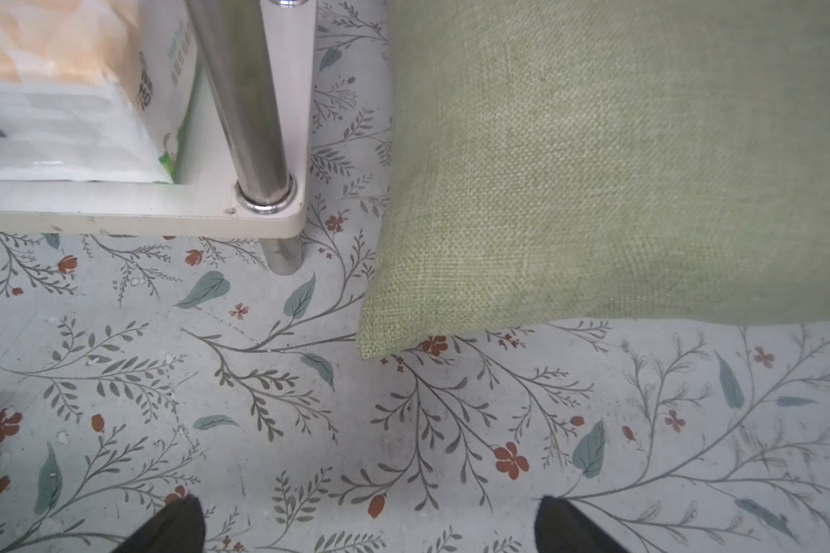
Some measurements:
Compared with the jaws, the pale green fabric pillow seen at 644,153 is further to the right in the image.
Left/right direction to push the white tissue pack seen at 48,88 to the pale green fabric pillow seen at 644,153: right.
